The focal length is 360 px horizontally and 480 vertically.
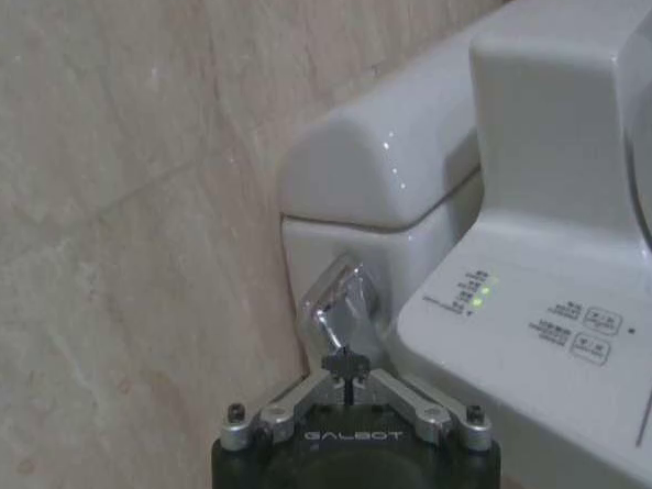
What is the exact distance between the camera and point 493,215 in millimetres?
262

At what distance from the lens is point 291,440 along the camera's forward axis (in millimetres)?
123

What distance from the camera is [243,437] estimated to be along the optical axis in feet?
0.386

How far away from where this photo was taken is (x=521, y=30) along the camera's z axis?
220mm
